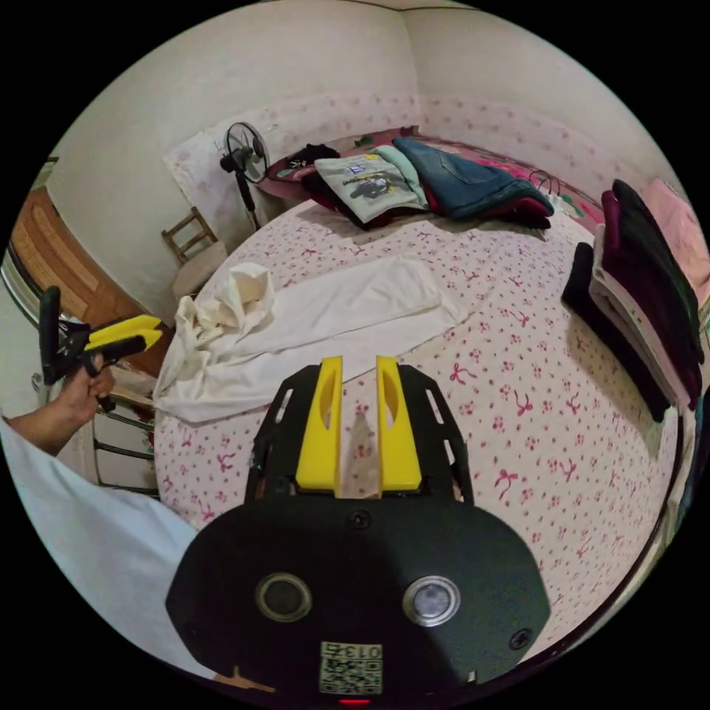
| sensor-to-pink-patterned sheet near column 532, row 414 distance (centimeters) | 18.5 |
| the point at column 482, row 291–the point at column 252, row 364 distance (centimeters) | 35.2 |
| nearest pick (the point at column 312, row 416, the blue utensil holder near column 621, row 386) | Not in frame |
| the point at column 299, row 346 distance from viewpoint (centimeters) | 27.3 |
